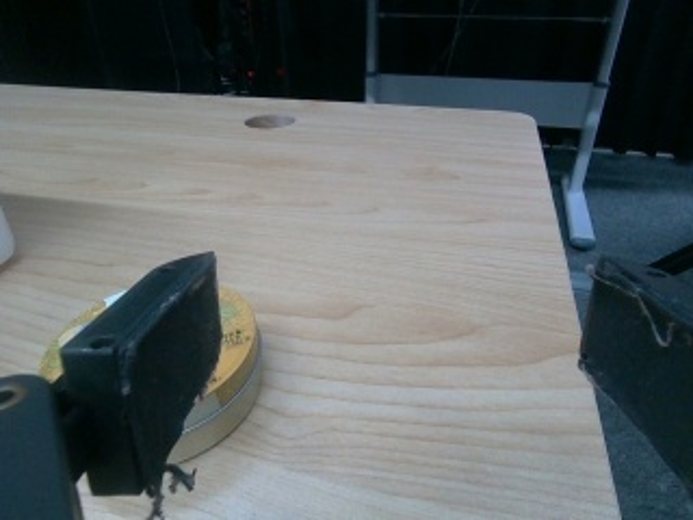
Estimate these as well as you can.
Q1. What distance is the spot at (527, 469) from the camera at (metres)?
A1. 0.146

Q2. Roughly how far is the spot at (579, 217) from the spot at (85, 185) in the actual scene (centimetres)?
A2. 138.2

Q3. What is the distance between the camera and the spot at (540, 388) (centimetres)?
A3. 17.4

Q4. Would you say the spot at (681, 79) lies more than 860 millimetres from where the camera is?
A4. Yes

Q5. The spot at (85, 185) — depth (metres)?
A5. 0.338

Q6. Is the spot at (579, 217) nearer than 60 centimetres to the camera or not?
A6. No

